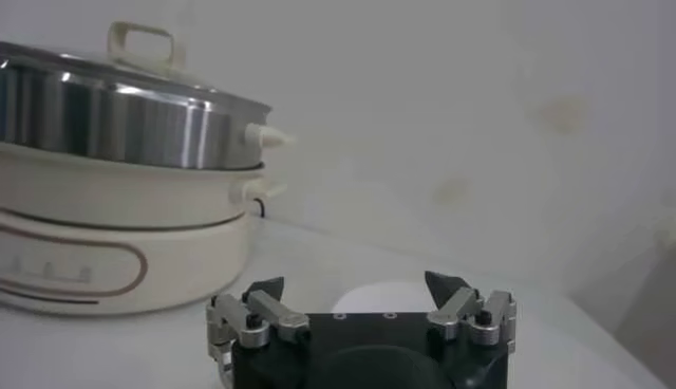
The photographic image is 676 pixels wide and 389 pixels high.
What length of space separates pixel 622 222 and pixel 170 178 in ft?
2.409

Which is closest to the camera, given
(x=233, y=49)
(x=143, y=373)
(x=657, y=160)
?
(x=143, y=373)

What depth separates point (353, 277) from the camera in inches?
21.21

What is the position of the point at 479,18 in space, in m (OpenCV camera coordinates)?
(0.243, -0.319, 0.616)

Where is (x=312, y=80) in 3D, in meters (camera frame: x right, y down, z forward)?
(-0.060, -0.237, 0.706)

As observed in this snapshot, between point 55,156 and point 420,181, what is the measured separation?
0.560 metres

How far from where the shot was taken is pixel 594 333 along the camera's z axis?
0.523m

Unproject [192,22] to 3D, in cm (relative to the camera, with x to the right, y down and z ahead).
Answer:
(-32.0, -37.7, 74.6)

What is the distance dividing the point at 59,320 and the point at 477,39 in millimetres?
705

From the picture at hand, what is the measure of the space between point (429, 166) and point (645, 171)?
1.210ft

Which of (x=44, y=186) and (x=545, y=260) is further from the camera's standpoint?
(x=545, y=260)

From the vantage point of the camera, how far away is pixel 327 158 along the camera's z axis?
28.07 inches

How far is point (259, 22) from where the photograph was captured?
0.719 m

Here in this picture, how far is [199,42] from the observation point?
747mm

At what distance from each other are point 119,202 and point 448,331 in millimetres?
289

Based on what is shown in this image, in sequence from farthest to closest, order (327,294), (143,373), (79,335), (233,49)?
(233,49)
(327,294)
(79,335)
(143,373)

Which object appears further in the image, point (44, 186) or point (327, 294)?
point (327, 294)

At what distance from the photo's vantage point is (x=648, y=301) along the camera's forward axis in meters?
0.642

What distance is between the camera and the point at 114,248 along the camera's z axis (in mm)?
310

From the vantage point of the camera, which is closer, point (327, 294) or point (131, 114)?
point (131, 114)

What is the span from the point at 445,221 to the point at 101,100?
0.584 metres

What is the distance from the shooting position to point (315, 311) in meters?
0.419

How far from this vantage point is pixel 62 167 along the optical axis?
28.1cm
